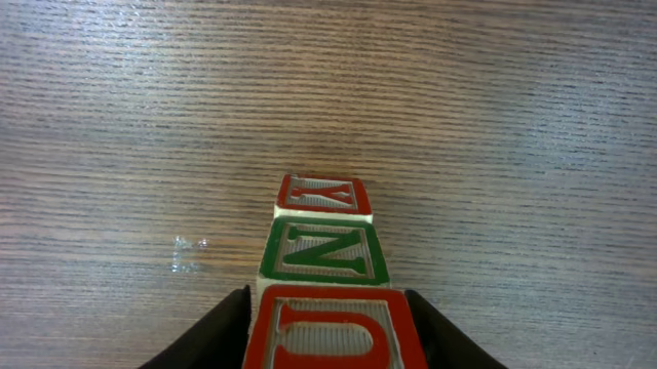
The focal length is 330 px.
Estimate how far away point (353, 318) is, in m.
0.06
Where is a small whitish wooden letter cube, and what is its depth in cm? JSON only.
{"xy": [322, 251], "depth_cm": 8.3}
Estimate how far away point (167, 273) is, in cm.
14.4
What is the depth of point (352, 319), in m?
0.06
